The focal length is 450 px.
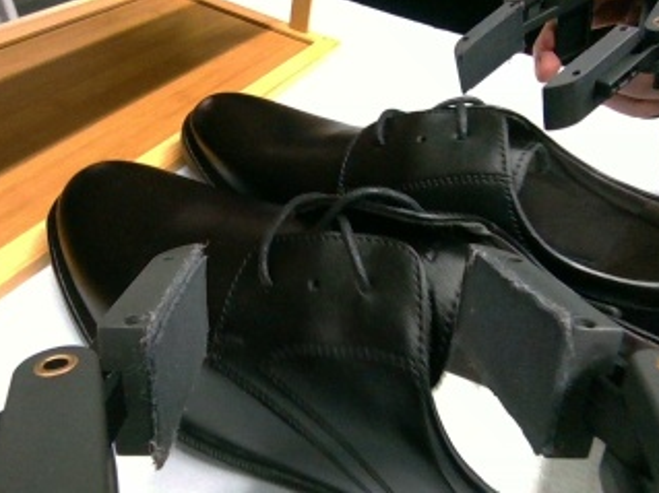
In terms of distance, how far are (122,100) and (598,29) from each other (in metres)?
0.31

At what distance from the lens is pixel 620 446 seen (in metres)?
0.06

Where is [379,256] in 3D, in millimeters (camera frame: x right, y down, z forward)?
(15, 3, 141)

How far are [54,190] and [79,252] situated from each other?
98 millimetres

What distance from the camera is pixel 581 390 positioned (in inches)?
2.74

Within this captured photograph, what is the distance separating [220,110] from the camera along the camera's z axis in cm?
25.9

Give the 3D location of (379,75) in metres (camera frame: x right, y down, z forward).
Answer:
(0.045, -0.158, 0.417)

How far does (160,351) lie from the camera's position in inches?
2.71

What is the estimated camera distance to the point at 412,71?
43.2 centimetres

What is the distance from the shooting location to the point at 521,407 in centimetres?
8.0

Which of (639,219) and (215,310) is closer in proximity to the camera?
(215,310)

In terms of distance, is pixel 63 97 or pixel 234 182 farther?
pixel 63 97

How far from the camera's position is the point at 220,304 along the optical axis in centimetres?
15.2

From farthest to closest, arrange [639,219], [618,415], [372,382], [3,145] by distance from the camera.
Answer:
[3,145]
[639,219]
[372,382]
[618,415]

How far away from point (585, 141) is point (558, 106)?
0.24m

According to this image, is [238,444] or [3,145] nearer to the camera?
[238,444]

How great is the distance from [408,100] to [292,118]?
0.590ft

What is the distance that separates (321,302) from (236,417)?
0.177 feet

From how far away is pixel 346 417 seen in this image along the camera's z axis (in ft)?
0.44

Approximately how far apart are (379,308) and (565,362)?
0.07m

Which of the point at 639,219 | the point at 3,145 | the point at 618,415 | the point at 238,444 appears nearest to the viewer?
the point at 618,415

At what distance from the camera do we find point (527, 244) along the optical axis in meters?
0.17

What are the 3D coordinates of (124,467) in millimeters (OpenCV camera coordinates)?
(-83, 89, 174)
